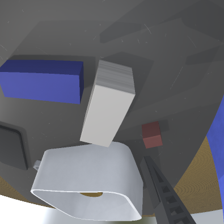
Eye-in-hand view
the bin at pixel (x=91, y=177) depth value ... 0.234 metres
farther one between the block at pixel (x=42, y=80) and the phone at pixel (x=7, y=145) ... The phone
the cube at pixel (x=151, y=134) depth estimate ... 0.224 metres
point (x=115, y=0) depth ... 0.133 metres
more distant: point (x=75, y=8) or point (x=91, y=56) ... Point (x=91, y=56)
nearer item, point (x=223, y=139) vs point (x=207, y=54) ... Point (x=207, y=54)
